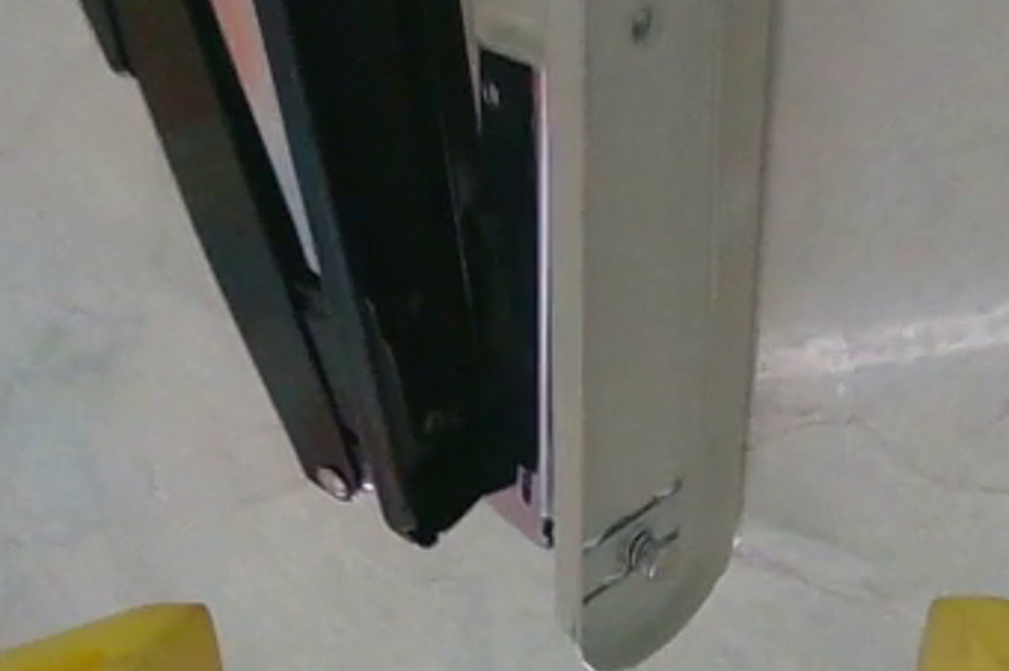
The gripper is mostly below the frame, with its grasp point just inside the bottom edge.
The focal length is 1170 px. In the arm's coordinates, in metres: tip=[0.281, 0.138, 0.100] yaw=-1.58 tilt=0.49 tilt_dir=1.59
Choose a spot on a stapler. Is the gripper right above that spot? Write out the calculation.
Stapler: at (476, 197)
Where the gripper would land: (866, 204)
Gap right in the image ~ -0.055 m
Gap up in the image ~ -0.004 m
Image right, in the arm's axes = (cos(yaw), sin(yaw)) = (cos(-1.58), sin(-1.58)) = (-0.009, -1.000)
Image up, in the arm's axes = (-sin(yaw), cos(yaw)) = (1.000, -0.009)
Move = gap right * image right + gap up * image up = -0.055 * (-0.009, -1.000) + (-0.004) * (1.000, -0.009) = (-0.004, 0.055) m
Goal = tip + move = (0.281, 0.138) + (-0.004, 0.055) = (0.277, 0.193) m
Distance to move = sqrt((-0.004)**2 + 0.055**2) = 0.055 m
Lined up (within 0.02 m)? 0.055 >= 0.02, so no
